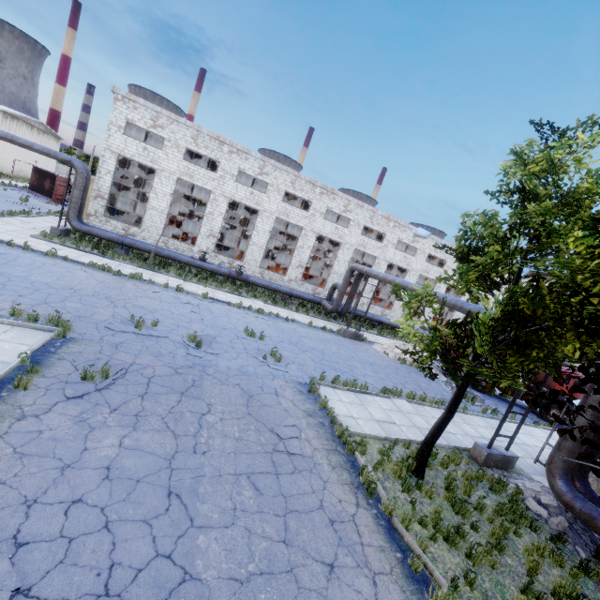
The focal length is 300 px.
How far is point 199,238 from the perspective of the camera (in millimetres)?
27078

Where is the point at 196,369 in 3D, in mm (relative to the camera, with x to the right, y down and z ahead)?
(-3526, 2377, 10211)

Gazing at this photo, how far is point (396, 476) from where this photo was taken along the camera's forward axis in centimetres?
844

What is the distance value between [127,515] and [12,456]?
2327mm

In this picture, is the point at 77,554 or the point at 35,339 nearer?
the point at 77,554

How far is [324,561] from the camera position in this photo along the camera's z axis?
542 centimetres

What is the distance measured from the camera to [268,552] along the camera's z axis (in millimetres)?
5207

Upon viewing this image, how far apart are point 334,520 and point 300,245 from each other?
25.6m

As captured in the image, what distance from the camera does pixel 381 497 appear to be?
7.46 m

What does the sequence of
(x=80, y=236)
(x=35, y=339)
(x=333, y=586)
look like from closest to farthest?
(x=333, y=586)
(x=35, y=339)
(x=80, y=236)

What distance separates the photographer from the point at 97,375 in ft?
26.5

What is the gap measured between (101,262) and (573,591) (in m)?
23.2

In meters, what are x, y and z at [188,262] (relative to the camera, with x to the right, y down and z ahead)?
(-8.58, -2.86, 23.17)

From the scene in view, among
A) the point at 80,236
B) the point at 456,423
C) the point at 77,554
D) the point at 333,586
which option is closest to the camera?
the point at 77,554

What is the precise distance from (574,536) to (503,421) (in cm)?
333

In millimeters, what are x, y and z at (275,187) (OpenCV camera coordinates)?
(-2295, -10438, 27719)

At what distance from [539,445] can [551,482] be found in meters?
7.71

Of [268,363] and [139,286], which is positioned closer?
[268,363]

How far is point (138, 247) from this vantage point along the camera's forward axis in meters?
21.9

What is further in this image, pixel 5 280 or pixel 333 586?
pixel 5 280

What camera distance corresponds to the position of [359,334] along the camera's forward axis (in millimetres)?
22453

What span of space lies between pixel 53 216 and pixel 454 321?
3328 centimetres

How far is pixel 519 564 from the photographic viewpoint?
7.00m
